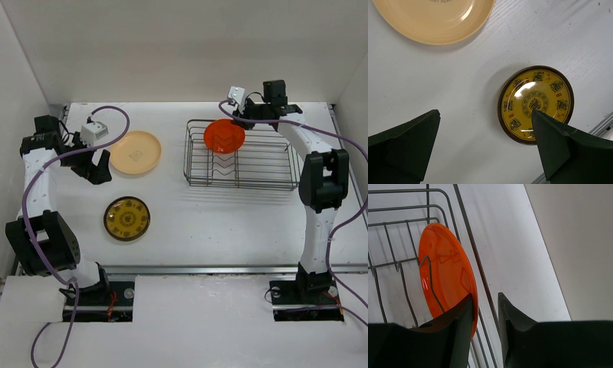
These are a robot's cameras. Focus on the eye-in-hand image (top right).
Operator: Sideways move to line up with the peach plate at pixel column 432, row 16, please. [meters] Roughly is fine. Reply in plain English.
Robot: To be in line with the peach plate at pixel column 432, row 16, the fingertips should slide 0.09 m left.
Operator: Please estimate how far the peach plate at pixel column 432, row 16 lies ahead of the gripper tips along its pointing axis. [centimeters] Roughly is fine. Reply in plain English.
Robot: The remaining forward travel before the fingers are even with the peach plate at pixel column 432, row 16 is 20 cm.
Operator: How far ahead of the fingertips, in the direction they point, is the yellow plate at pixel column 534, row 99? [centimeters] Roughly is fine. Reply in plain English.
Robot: In the gripper's forward direction, the gap from the tips to the yellow plate at pixel column 534, row 99 measures 10 cm.
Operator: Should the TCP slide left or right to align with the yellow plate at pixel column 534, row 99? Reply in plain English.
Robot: To bring the tool in line with the yellow plate at pixel column 534, row 99, nudge it right.
